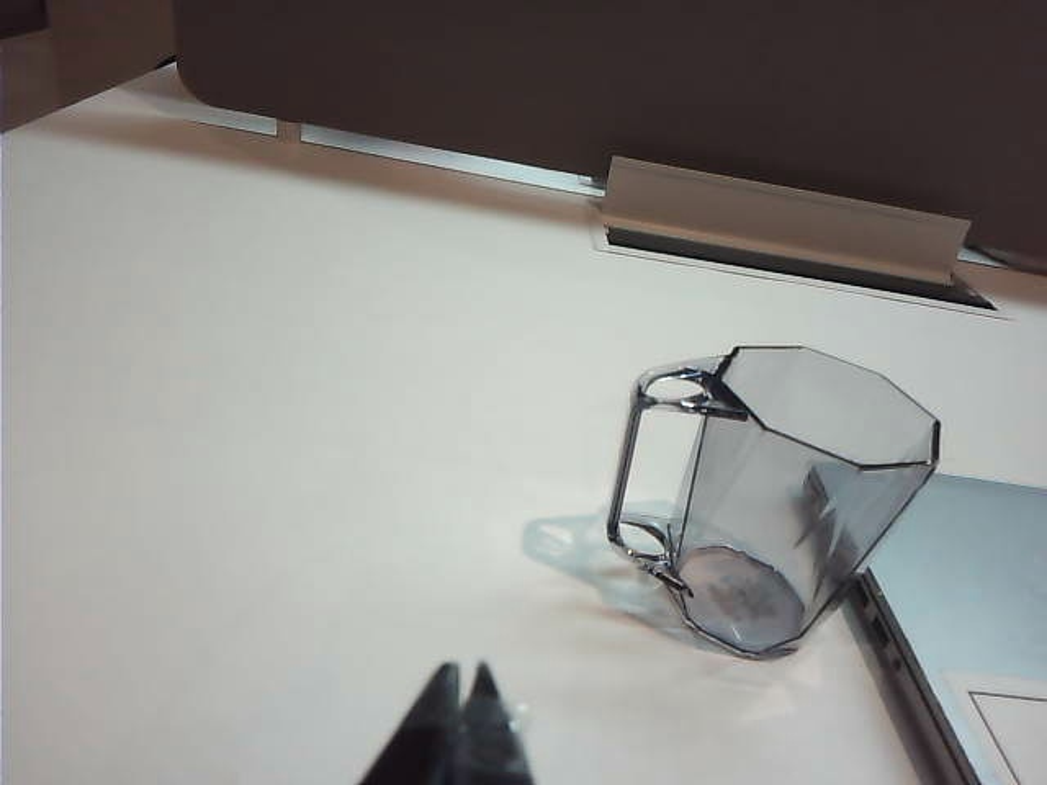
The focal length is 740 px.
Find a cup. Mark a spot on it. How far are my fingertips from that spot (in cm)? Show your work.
Where the fingertips would meet: at (464, 692), depth: about 9.5 cm
Cup: at (786, 489), depth: about 25.9 cm
Ahead = object depth - fingertip depth = 25.9 - 9.5 = 16.4 cm
Right of the fingertips: about 9.6 cm
Down from the fingertips: about -0.5 cm
Distance = sqrt(ahead^2 + right^2 + down^2) = sqrt(16.4^2 + 9.6^2 + (-0.5)^2) = 19.0 cm
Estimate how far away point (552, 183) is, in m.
0.800
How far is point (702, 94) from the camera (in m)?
0.722
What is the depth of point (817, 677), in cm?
29.1
